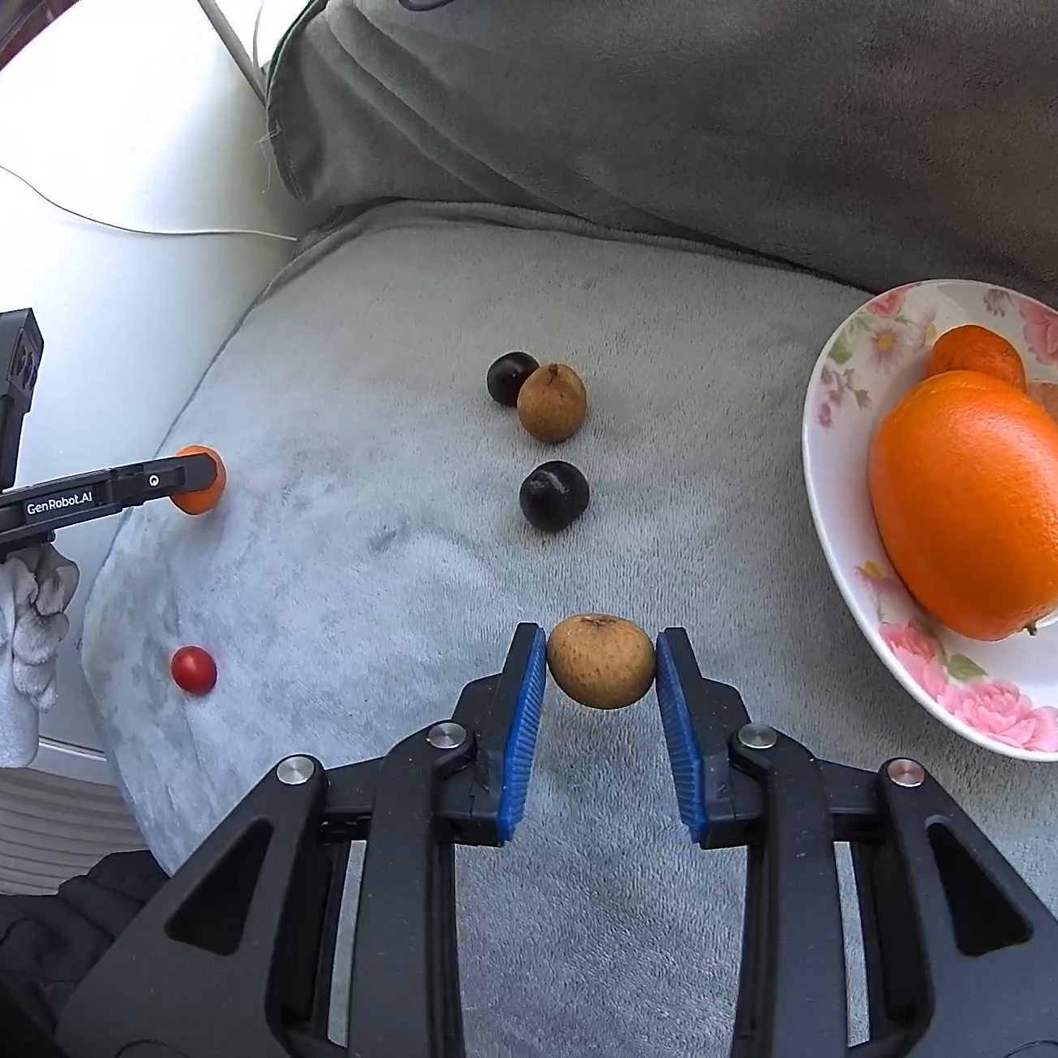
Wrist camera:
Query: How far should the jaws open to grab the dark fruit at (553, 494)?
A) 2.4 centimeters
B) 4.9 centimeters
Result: A)
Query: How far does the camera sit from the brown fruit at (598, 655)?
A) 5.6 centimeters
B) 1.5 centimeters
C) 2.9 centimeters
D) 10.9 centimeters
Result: D)
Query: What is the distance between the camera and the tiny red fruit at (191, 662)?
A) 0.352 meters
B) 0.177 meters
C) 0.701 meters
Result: B)
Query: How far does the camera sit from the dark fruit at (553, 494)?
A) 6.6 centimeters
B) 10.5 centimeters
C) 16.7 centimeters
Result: C)
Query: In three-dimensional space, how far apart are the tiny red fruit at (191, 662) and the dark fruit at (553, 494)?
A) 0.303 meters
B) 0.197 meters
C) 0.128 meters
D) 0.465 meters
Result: B)
